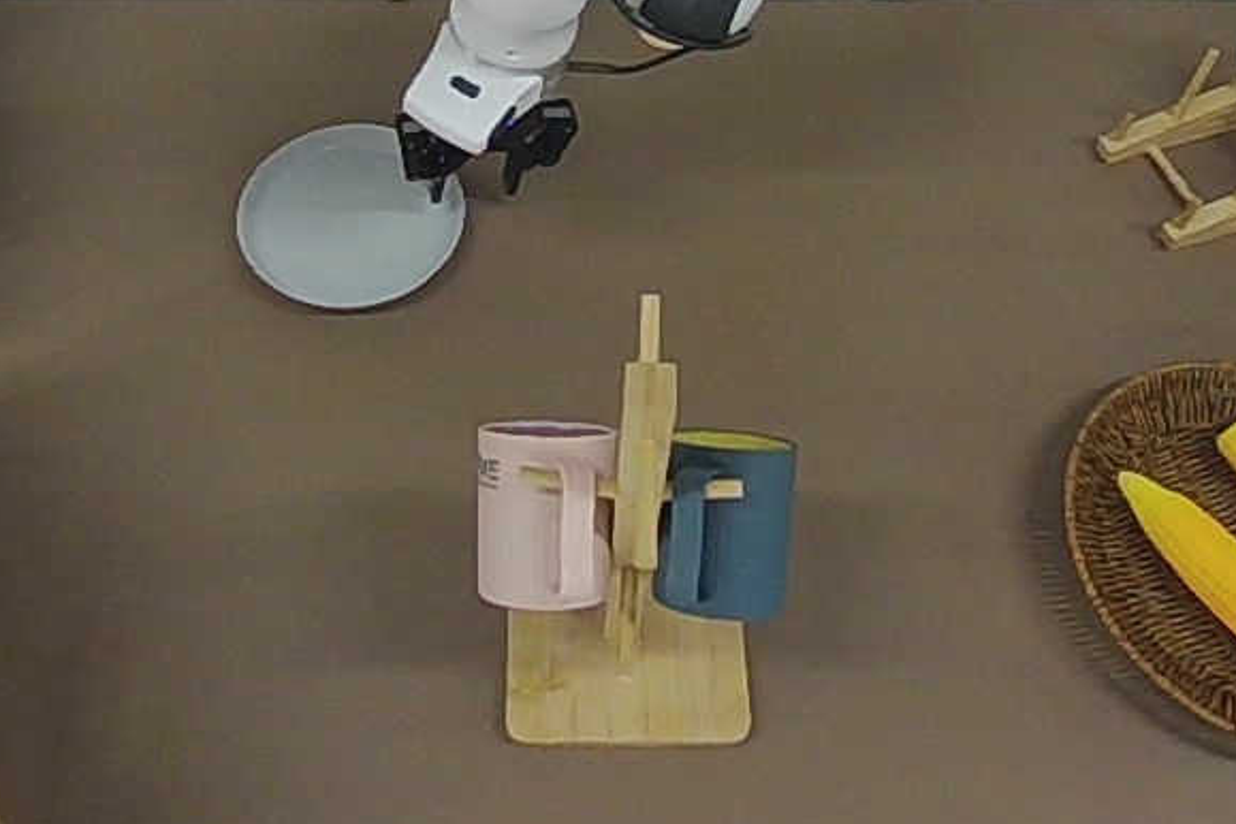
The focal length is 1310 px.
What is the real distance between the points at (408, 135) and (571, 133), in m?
0.128
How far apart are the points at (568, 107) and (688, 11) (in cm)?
19.5
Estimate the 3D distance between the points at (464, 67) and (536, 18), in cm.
8.1
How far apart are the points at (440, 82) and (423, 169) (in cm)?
15.7
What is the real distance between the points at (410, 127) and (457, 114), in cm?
11.4
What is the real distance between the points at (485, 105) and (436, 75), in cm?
3.9
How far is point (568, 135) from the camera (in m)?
1.014
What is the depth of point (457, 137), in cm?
86.5
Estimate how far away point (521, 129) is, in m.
0.946
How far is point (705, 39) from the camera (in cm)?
86.2
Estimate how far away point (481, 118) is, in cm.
86.7
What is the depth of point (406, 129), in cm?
97.0
